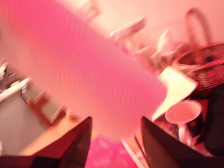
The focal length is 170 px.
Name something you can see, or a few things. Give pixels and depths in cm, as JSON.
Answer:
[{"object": "mug", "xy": [183, 113], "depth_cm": 43.1}, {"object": "wicker basket", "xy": [210, 68], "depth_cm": 46.8}]

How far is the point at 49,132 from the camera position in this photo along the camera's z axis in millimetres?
824

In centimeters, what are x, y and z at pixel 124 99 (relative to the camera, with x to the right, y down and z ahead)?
(1.3, 1.7, 18.2)

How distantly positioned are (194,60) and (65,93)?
0.548 m

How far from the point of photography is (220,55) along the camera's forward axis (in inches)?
22.56

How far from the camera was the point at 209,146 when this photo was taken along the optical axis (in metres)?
0.333

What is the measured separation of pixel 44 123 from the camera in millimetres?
872

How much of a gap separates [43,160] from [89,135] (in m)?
0.058

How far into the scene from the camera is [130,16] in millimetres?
792

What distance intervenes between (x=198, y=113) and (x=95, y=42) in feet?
1.052

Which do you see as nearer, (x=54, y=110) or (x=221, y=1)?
(x=221, y=1)

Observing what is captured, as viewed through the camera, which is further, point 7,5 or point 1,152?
point 1,152

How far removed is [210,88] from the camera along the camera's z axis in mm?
496

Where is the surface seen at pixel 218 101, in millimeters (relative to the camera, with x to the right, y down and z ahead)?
(259, 43, 417)

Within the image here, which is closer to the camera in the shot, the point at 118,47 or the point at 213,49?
the point at 118,47

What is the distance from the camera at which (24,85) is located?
167.8 centimetres

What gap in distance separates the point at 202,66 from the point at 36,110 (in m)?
0.742

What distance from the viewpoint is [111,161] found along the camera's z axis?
0.475m
